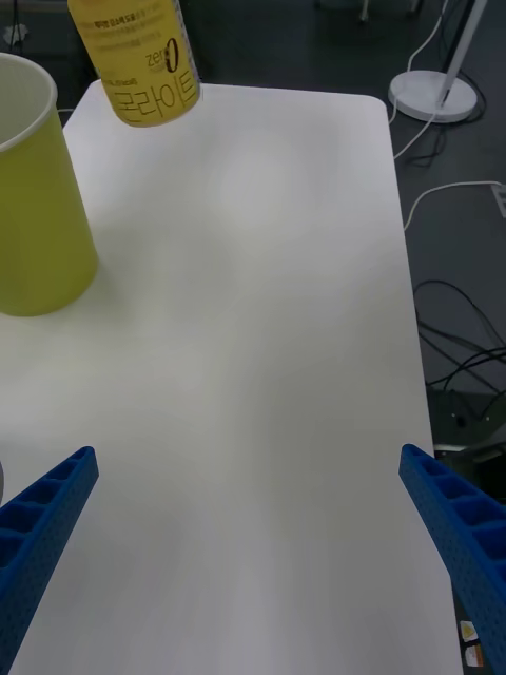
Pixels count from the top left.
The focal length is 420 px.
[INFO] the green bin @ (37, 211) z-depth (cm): 41.6
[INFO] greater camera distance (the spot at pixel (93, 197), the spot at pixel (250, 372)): spot at pixel (93, 197)
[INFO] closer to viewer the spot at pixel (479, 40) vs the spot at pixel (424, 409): spot at pixel (424, 409)
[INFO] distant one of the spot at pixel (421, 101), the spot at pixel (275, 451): spot at pixel (421, 101)
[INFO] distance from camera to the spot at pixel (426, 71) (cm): 238.6
